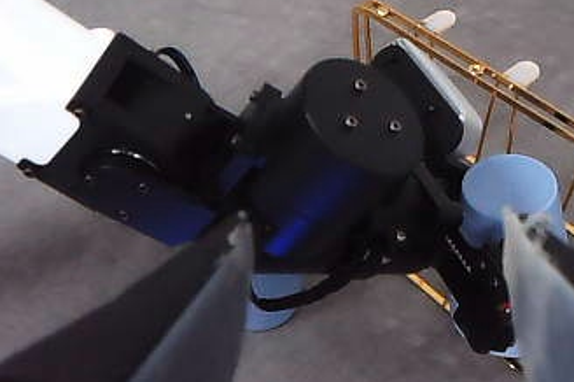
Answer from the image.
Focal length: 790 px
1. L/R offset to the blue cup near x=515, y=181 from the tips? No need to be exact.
6 cm right.
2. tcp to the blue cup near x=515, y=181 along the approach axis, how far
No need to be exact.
22 cm.
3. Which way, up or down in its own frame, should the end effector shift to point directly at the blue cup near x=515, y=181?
Down.
